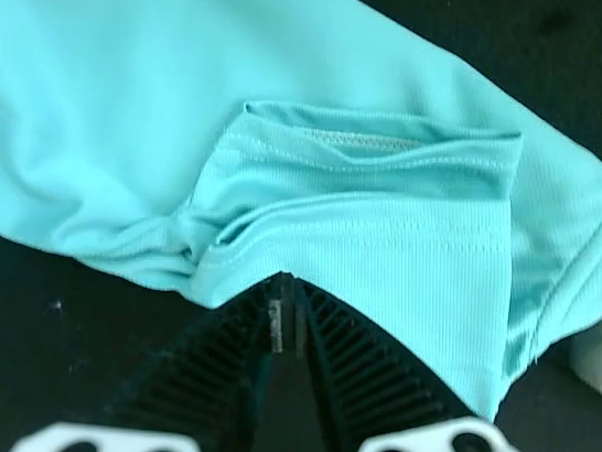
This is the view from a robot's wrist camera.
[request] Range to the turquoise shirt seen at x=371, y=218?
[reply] 18.4 cm.
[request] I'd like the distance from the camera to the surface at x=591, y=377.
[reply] 21.0 cm.
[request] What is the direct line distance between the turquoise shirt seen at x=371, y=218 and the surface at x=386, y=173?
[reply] 2.3 cm.
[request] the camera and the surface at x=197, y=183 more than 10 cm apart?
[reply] Yep.
